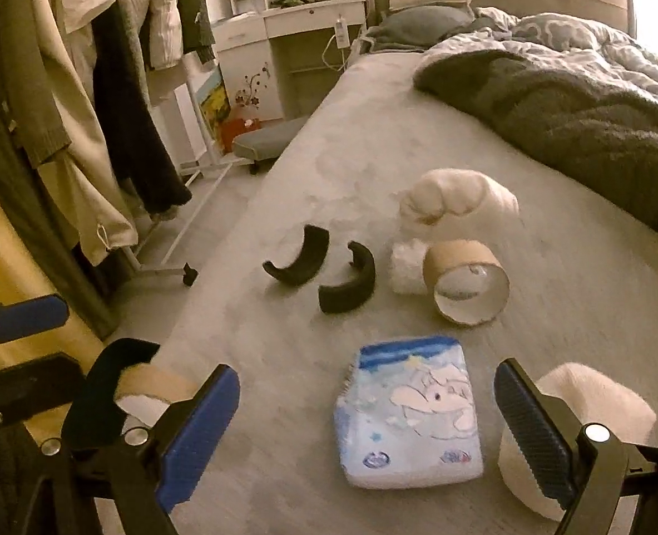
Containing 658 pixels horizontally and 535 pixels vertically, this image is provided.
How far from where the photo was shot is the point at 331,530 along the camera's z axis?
11.5 cm

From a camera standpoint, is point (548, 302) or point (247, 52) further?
point (247, 52)

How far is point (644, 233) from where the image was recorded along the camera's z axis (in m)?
0.194

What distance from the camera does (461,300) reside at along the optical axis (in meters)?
0.195

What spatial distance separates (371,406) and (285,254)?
0.486 feet

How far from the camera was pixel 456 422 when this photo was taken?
4.98 inches

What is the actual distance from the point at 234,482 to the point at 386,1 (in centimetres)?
178.8

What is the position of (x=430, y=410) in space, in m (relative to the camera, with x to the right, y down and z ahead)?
(0.043, 0.062, 0.134)

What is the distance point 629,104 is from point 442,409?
0.418 m

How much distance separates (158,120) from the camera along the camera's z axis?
1.222m

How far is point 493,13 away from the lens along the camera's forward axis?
0.992 meters

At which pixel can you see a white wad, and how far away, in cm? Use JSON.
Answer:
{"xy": [603, 398], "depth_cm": 8.9}

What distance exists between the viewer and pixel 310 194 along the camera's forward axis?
1.070 ft

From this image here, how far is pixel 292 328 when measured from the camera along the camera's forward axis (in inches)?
8.09

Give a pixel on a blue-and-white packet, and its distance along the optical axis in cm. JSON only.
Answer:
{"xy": [410, 413], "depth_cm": 13.6}

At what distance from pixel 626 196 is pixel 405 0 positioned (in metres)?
1.342

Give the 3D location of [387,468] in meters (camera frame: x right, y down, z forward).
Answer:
(0.021, 0.080, 0.119)

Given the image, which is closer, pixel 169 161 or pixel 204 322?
pixel 204 322

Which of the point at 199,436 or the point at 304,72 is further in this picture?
the point at 304,72
